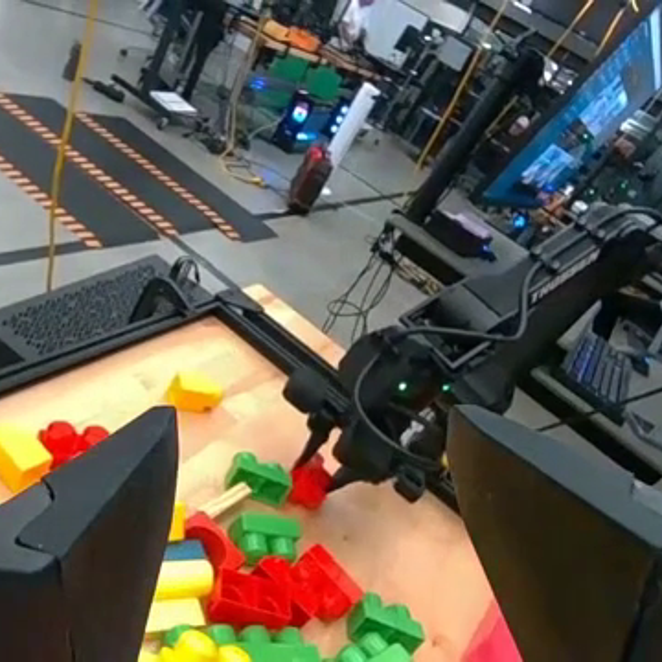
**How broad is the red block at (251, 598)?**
3.8 cm

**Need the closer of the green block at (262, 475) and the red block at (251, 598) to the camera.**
the red block

